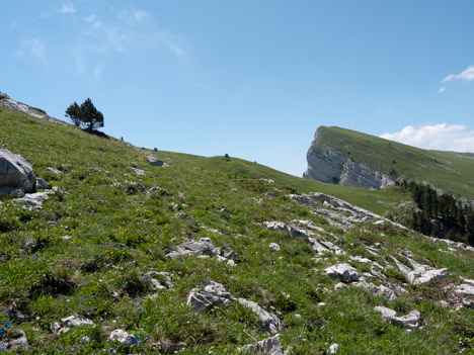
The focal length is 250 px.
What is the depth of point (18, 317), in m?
5.145
